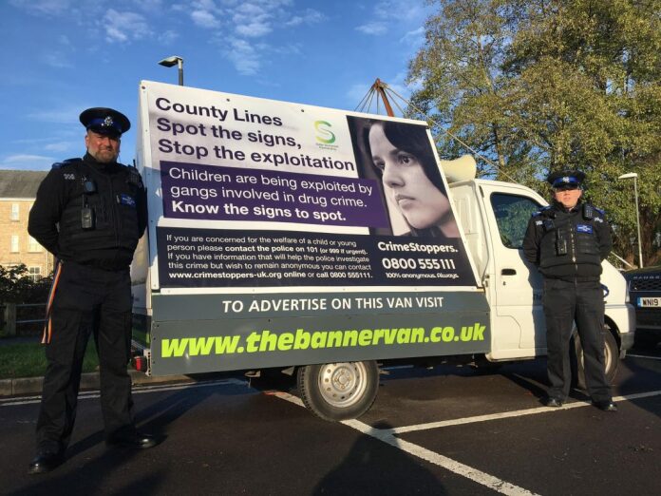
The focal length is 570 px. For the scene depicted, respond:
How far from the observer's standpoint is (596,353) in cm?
514

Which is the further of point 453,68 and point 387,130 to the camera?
point 453,68

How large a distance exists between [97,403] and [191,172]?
9.22ft

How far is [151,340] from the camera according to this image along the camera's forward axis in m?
3.77

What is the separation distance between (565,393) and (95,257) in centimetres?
420

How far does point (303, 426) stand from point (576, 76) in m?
16.5

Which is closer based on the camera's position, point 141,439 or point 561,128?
point 141,439

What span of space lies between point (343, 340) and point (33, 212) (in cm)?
233

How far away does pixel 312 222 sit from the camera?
4562mm

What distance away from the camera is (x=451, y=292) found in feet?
16.2

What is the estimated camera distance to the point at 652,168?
59.3 feet

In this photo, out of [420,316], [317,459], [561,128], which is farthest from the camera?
[561,128]

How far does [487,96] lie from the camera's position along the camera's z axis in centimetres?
1828

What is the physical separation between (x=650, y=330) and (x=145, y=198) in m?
7.71

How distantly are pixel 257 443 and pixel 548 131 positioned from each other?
53.6 feet

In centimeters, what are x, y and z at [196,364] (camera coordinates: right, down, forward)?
(-91, 79, 390)

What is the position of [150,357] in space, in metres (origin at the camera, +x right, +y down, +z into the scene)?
(-1.19, 0.72, 3.78)

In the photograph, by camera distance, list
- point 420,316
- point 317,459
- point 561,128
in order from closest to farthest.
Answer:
1. point 317,459
2. point 420,316
3. point 561,128

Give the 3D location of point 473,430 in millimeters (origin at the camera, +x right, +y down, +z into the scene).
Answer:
(1114, 1425, 4465)

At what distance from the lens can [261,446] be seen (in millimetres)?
4133

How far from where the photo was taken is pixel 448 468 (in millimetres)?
3572

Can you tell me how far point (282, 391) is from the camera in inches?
211

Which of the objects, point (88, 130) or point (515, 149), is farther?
point (515, 149)
